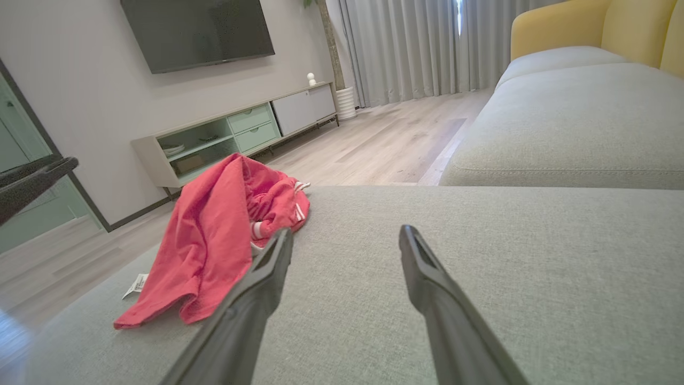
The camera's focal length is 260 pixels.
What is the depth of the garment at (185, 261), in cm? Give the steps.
Physical size ≈ 28.2 cm
Endpoints: (117, 328), (279, 171)
Apparent size = √((279 - 117)² + (328 - 171)²) = 226 px
Depth = focal length × physical size / apparent size = 260 × 28.2 / 226 = 32.4 cm
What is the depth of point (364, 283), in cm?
23.9
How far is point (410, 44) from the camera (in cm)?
319.4
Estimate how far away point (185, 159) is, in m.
1.964
